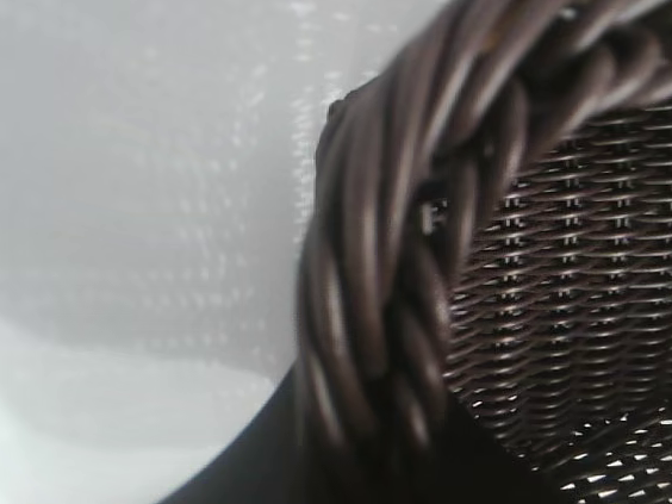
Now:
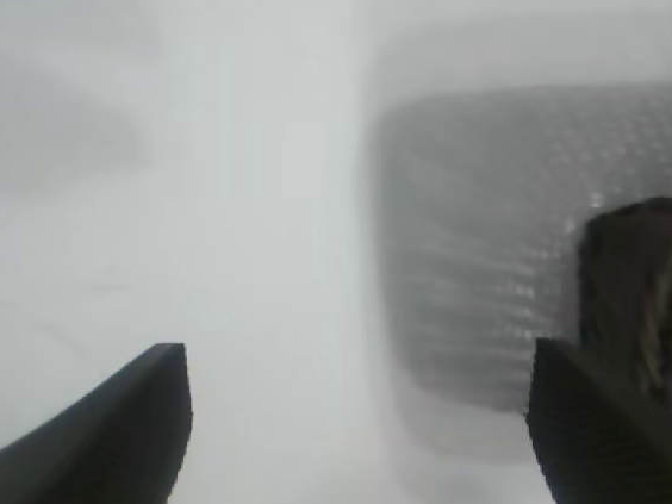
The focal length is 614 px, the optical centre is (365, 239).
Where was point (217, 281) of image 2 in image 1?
out of view
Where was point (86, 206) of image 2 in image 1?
out of view
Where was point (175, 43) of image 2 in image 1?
out of view
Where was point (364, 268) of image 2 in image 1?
out of view
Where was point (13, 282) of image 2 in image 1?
out of view
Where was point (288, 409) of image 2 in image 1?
out of view
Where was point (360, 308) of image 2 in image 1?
out of view
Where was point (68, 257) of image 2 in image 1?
out of view
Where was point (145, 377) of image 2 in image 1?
on the gripper
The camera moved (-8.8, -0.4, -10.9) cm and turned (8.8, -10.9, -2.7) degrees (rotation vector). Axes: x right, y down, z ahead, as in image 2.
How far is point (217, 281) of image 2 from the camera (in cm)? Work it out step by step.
Match in image 1: out of view, so can't triangulate
Estimated depth ≈ 28.5 cm
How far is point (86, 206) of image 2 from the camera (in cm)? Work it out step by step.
Match in image 1: out of view, so can't triangulate
Estimated depth ≈ 27.3 cm
